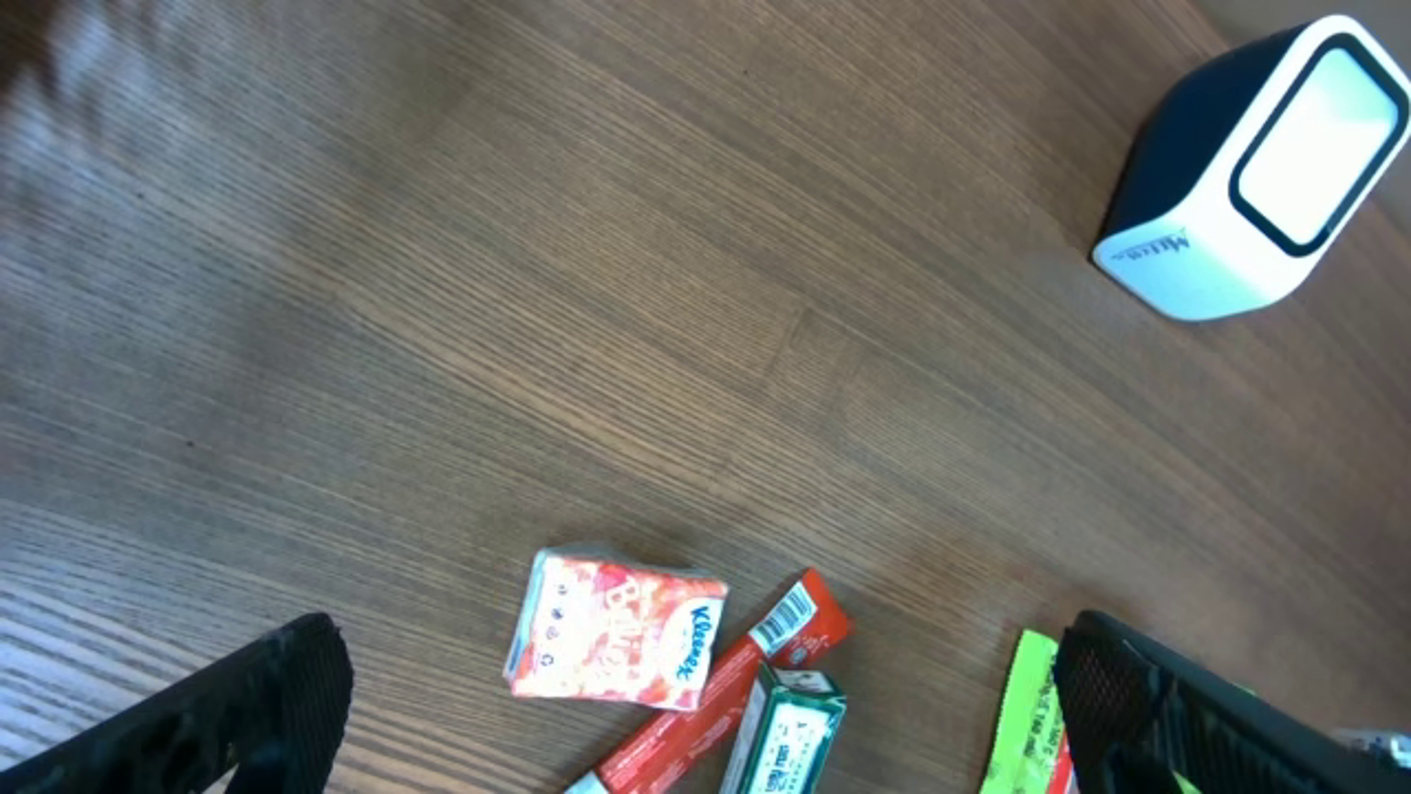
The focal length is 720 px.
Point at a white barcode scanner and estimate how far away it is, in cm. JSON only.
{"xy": [1271, 140], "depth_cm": 32.3}
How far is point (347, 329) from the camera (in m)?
0.26
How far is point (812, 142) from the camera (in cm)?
32.4
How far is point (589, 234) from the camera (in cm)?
28.8
